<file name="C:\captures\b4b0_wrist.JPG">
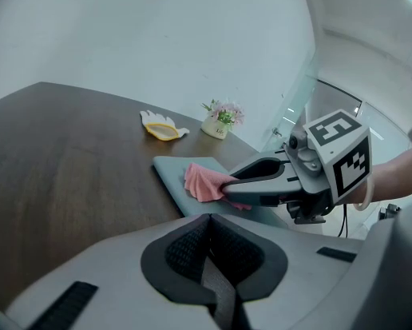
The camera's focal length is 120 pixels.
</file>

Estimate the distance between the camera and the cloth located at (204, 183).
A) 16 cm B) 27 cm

A

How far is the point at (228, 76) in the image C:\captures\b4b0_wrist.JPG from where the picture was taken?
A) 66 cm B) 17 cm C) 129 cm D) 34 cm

A

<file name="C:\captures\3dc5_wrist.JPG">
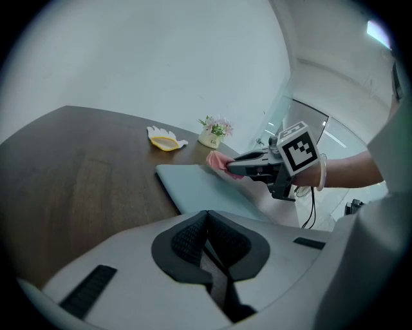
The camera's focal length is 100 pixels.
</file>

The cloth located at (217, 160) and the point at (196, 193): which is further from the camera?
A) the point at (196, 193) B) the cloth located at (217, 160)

B

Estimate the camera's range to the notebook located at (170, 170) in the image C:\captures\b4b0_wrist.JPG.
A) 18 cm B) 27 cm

A

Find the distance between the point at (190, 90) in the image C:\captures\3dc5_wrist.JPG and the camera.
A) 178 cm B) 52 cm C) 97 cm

B

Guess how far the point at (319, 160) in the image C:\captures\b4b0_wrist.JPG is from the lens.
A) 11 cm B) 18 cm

A

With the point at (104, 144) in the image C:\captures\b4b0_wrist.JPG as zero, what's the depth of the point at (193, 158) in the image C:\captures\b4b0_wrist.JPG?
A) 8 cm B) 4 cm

A

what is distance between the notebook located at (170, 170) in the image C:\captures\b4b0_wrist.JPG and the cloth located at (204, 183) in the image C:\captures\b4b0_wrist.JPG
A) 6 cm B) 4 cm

A

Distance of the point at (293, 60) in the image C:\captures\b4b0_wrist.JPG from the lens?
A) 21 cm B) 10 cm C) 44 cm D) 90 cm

D

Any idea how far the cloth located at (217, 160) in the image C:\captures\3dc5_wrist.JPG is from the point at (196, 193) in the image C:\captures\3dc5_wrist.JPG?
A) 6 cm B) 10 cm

B

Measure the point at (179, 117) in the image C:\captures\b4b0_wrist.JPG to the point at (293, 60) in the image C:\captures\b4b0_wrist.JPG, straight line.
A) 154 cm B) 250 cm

A

